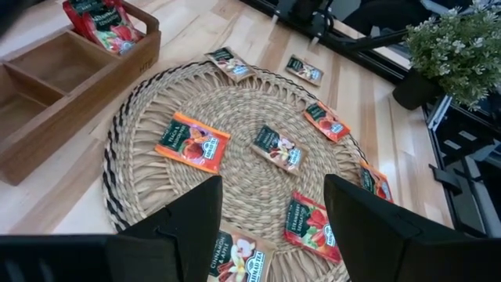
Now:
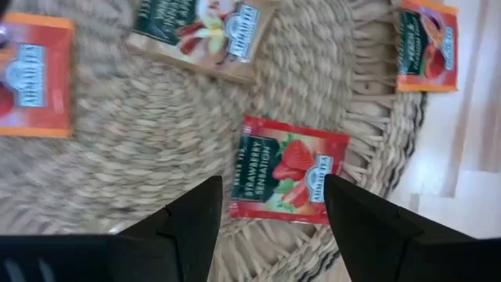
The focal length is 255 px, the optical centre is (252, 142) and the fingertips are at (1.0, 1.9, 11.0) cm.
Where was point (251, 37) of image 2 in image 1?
[298, 159]
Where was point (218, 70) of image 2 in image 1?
[283, 167]
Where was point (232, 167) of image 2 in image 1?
[285, 214]
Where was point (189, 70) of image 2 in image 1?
[270, 165]
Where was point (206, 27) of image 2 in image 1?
[281, 150]
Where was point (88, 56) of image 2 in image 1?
[231, 149]
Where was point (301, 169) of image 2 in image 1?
[321, 224]
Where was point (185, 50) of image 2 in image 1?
[271, 156]
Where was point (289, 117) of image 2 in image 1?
[313, 199]
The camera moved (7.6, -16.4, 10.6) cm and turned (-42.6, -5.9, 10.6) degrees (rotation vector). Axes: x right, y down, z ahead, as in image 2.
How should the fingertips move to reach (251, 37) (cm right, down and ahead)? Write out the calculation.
In image 1: (298, 159)
Lens distortion: small
Without the rotation = (298, 159) rotated by (42.6, 5.9, -10.6) degrees = (326, -82)
Parallax in y = -82 − 37 = -119 px
Pixels from centre = -82 − 142 = -224 px
Depth = (focal length × move down − pixels from centre × move ahead) / parallax = (255 × (-16.4) − (-224) × 10.6) / (-119) = (-4182 − (-2374.4)) / (-119) = -1807.6 / (-119) = 15.2 cm
Right of the camera = (x − centre x) × depth / focal length = (251 − 252) × 15.2 / 255 = -0.1 cm
Down from the camera = (y − centre y) × depth / focal length = (37 − 142) × 15.2 / 255 = -6.3 cm
Offset = (right, down, depth) − fingertips = (-0.1, -6.3, 15.2) − (1.0, 1.9, 11.0) = (-1.1, -8.2, 4.2) cm
Would closing now pinch that exact spot? no
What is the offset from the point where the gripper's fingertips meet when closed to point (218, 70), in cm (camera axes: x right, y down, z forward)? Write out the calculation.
In image 1: (283, 167)
Lens distortion: small
Without the rotation = (283, 167) rotated by (42.6, 5.9, -10.6) degrees = (307, -63)
Parallax in y = -63 − 70 = -133 px
Pixels from centre = -63 − 142 = -205 px
Depth = (focal length × move down − pixels from centre × move ahead) / parallax = (255 × (-16.4) − (-205) × 10.6) / (-133) = (-4182 − (-2173)) / (-133) = -2009 / (-133) = 15.1 cm
Right of the camera = (x − centre x) × depth / focal length = (218 − 252) × 15.1 / 255 = -2.0 cm
Down from the camera = (y − centre y) × depth / focal length = (70 − 142) × 15.1 / 255 = -4.3 cm
Offset = (right, down, depth) − fingertips = (-2.0, -4.3, 15.1) − (1.0, 1.9, 11.0) = (-3.0, -6.2, 4.1) cm
Would closing now pinch that exact spot? no
